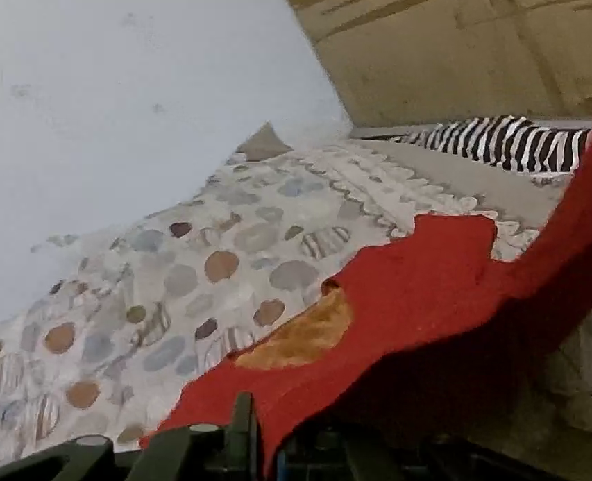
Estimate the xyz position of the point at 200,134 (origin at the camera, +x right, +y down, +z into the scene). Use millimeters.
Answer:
(-318, -363, 1704)

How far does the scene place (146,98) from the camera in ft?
5.295

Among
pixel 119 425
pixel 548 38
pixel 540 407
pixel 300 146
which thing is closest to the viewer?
pixel 540 407

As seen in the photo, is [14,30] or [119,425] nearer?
[119,425]

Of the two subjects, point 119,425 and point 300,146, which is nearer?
point 119,425

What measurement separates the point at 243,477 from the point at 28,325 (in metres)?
0.848

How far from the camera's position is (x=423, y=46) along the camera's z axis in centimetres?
130.9

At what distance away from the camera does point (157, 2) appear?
1573 mm

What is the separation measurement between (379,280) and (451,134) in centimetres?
54.1

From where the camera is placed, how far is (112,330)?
0.773m

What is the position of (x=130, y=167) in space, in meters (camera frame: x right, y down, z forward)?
(-0.541, -0.246, 1.630)

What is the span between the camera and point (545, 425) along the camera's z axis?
32.6 centimetres

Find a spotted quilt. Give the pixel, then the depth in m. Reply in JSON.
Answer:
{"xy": [93, 325], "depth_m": 0.764}

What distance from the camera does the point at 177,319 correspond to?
0.761 meters

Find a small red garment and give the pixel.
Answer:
[412,298]

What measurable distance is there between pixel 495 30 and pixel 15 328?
1176 millimetres

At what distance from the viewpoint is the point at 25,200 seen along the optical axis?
1510 millimetres

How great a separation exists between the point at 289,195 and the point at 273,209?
4.4 cm

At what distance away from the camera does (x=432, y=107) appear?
4.727 feet
